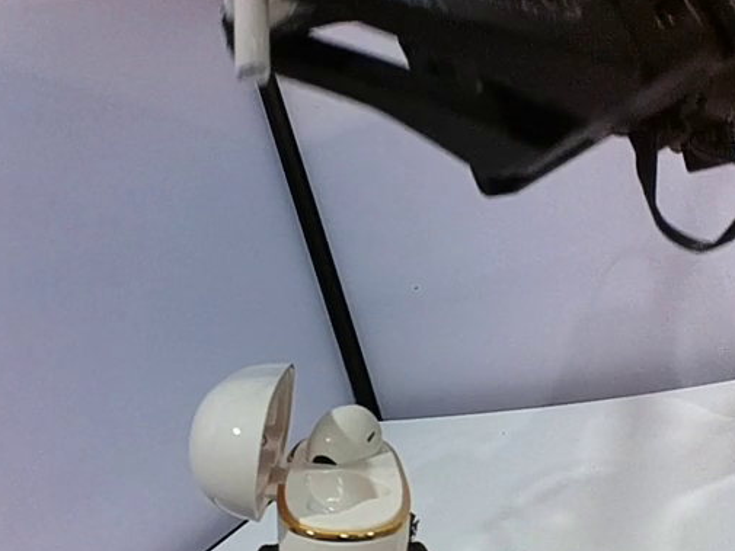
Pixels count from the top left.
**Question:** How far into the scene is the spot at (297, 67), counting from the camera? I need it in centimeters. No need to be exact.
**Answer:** 9

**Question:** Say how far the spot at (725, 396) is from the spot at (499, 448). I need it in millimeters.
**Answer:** 339

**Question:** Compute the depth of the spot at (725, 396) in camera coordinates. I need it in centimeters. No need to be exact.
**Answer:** 56

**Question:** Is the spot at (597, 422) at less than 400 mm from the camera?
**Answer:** no

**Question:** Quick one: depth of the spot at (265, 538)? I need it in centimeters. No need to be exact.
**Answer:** 59

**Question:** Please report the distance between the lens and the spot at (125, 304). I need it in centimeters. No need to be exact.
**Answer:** 61

